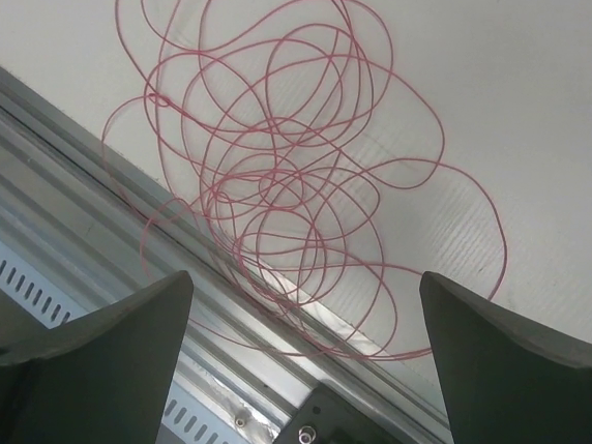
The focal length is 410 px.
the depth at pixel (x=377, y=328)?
It's about 28.9 cm away.
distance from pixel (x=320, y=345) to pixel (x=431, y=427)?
About 10.0 cm.
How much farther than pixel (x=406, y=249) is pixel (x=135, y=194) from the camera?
4.6 cm farther.
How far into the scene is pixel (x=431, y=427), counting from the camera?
It's about 28.6 cm away.
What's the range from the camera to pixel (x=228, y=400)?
It's about 31.7 cm away.
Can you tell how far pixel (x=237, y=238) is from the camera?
Close to 30.8 cm.
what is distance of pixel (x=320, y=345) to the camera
That's 30.1 cm.
